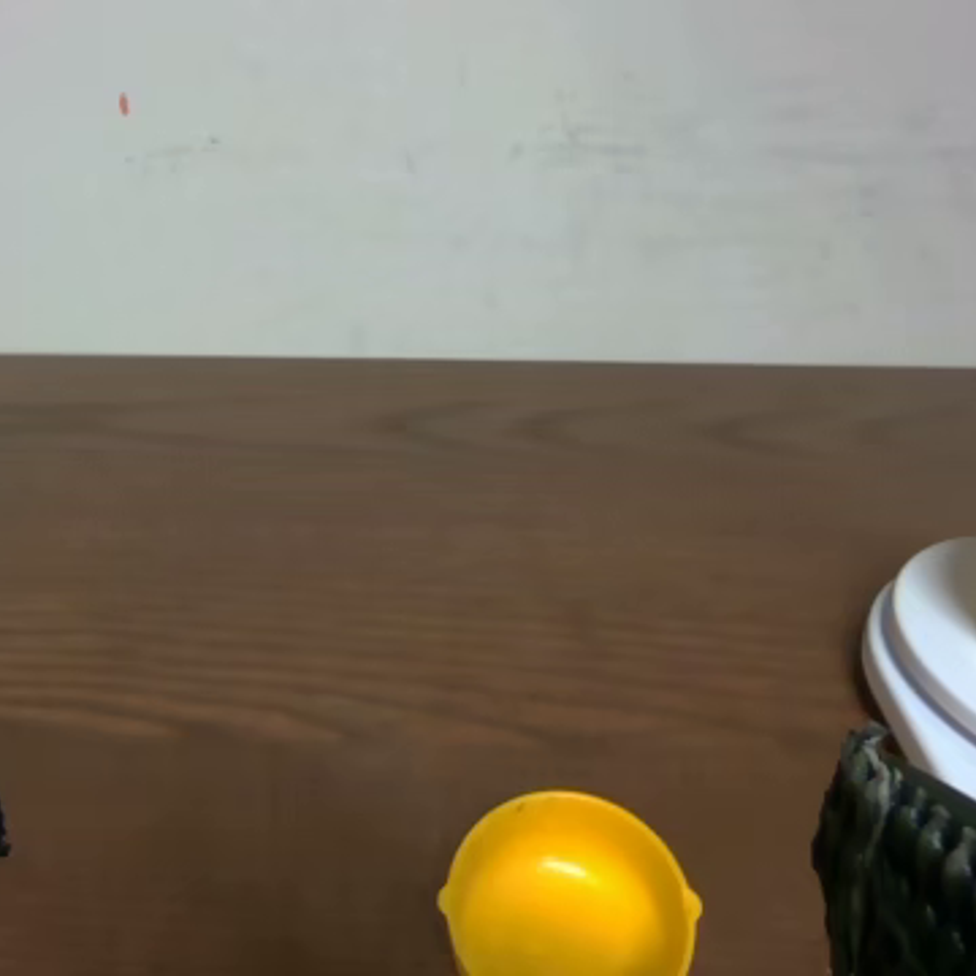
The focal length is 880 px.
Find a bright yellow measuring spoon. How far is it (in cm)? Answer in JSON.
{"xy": [565, 904], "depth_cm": 25.2}
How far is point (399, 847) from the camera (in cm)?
27.7
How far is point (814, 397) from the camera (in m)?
0.562
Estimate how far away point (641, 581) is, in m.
0.396
